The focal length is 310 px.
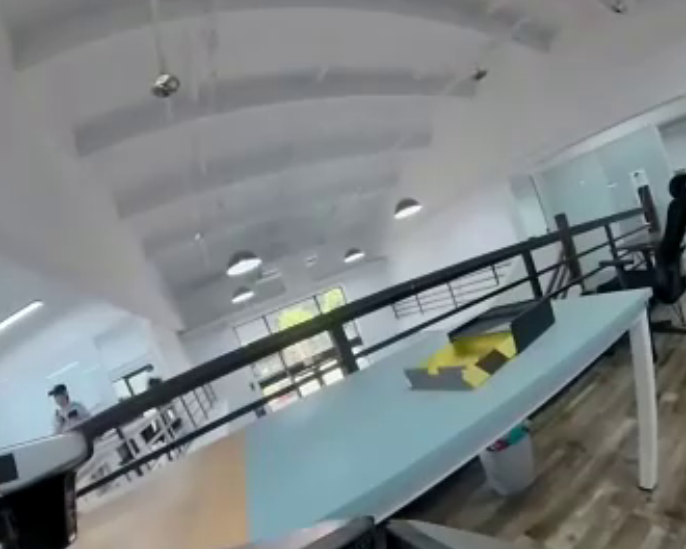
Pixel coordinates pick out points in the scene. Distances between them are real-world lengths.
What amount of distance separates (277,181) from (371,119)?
5.604 feet

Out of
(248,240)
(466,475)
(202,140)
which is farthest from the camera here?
(248,240)

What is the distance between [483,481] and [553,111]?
15.873 ft

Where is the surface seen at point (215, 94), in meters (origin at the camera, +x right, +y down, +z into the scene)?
(-1.394, -2.013, 3.377)

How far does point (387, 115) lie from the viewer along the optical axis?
4739mm

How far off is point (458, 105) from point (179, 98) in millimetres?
3961

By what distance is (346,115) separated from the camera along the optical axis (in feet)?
14.817

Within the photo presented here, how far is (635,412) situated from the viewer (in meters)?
1.088

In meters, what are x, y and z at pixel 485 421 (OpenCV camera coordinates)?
(0.225, 0.223, 0.424)

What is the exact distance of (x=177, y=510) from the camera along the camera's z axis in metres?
0.501

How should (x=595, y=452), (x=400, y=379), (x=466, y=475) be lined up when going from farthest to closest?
(x=466, y=475) > (x=595, y=452) > (x=400, y=379)

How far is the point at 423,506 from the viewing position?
1164mm

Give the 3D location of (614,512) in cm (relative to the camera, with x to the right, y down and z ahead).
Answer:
(94.2, 76.0, 63.5)

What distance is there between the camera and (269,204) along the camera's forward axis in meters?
5.635

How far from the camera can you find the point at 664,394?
1097 millimetres

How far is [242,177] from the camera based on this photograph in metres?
4.783

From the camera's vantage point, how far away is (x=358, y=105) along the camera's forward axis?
4.396m

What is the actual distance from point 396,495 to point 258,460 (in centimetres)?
39.7

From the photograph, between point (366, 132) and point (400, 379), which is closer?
point (400, 379)

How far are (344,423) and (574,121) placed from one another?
4.976 meters

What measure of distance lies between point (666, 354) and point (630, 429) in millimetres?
939

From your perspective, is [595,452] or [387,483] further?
[595,452]

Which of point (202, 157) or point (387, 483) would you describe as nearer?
point (387, 483)
